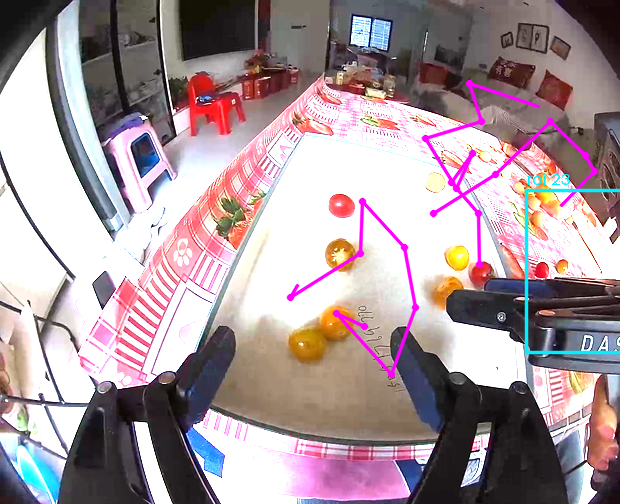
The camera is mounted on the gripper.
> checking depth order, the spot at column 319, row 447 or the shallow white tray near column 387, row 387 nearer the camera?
The spot at column 319, row 447
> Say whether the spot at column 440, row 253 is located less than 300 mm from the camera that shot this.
Yes
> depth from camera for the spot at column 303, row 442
Approximately 106 mm
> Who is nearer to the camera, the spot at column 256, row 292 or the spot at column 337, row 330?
The spot at column 337, row 330
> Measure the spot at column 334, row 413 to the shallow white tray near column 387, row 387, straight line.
Approximately 36 mm
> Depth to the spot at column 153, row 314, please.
Approximately 114 mm
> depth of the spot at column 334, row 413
Approximately 116 mm
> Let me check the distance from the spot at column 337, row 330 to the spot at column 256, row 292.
Approximately 63 mm
